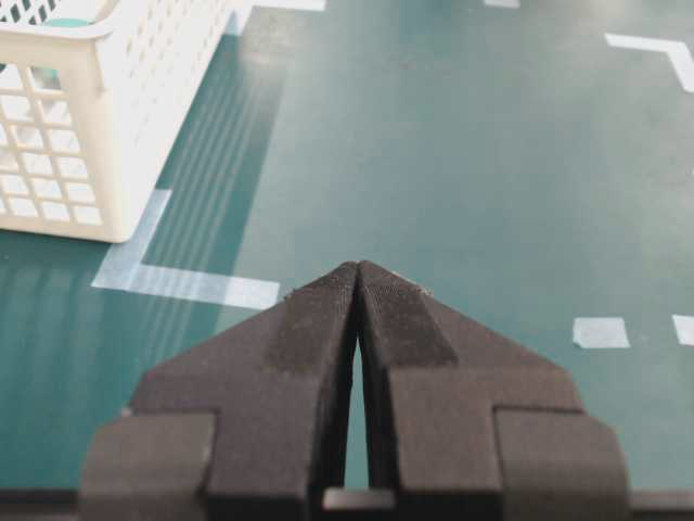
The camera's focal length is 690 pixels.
The camera's distance to pixel 358,218 comes out to 37 cm.
From the viewpoint of this photo, the pale tape strip seen at 185,280 is 33 cm away.
The depth of pixel 680,213 is 40 cm.
distance from pixel 113,449 to pixel 657,427 is roughly 29 cm
From the viewpoint of this photo, pixel 113,449 is 7 cm away.
Pixel 406,138 is at a depth of 43 cm.
